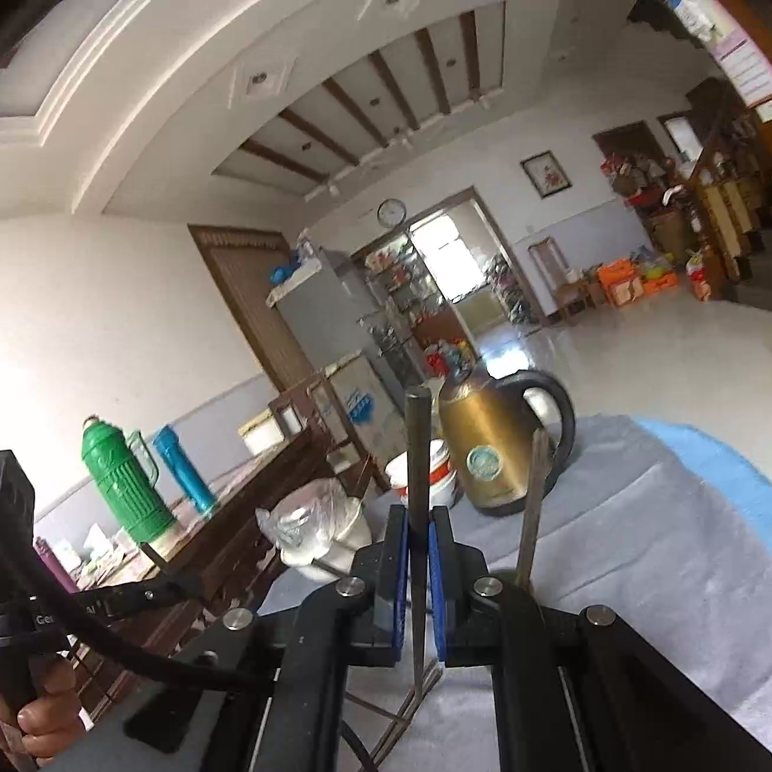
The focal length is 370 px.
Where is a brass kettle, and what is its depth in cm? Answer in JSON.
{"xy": [488, 451], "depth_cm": 50.8}
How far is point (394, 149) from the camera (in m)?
3.309
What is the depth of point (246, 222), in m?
3.040
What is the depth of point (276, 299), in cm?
297.3
